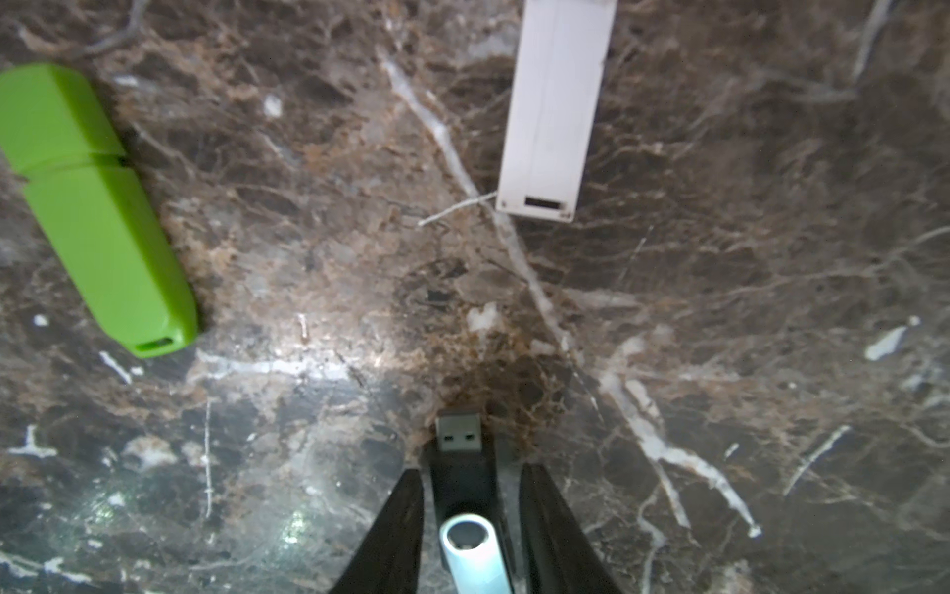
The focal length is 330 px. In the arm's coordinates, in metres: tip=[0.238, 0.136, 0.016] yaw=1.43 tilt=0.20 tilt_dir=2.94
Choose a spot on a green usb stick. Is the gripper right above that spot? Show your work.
Green usb stick: at (110, 240)
Where the gripper would land: (475, 484)
Offset right in the image: about -0.083 m
Offset up in the image: about 0.065 m
Image right, in the arm's axes = (cos(yaw), sin(yaw)) = (cos(1.43), sin(1.43)) = (0.140, 0.990)
Image up, in the arm's axes = (-sin(yaw), cos(yaw)) = (-0.990, 0.140)
Move = offset right * image right + offset up * image up = -0.083 * (0.140, 0.990) + 0.065 * (-0.990, 0.140) = (-0.076, -0.073) m
New position = tip + move = (0.238, 0.136) + (-0.076, -0.073) = (0.162, 0.063) m
Distance to move = sqrt((-0.076)^2 + (-0.073)^2) = 0.105 m
Lined up (within 0.02 m)? 0.105 >= 0.02, so no
